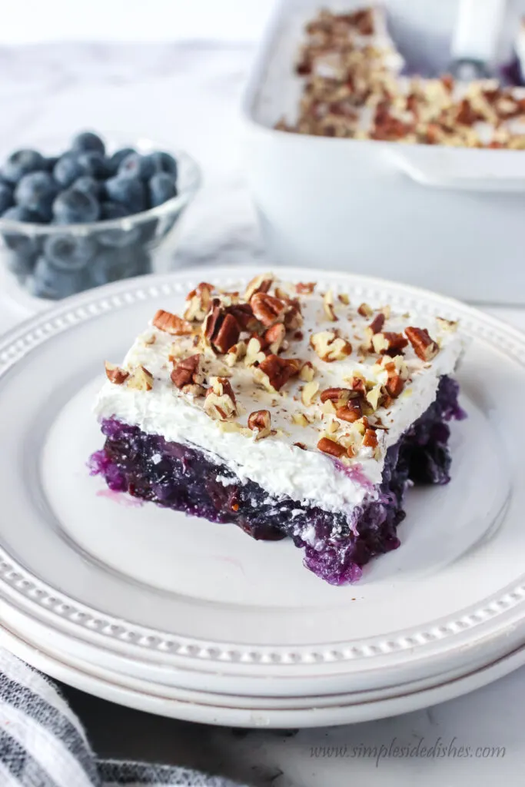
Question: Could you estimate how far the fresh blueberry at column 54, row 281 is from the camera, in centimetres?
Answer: 45.5 centimetres

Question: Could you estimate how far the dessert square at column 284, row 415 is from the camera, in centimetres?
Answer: 33.9 centimetres

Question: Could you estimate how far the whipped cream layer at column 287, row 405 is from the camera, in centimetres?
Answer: 34.3 centimetres

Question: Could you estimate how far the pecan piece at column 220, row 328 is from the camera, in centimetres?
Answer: 36.0 centimetres

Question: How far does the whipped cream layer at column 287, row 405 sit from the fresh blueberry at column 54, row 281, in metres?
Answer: 0.142 metres

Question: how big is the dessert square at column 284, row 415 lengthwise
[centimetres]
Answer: 9.3 centimetres

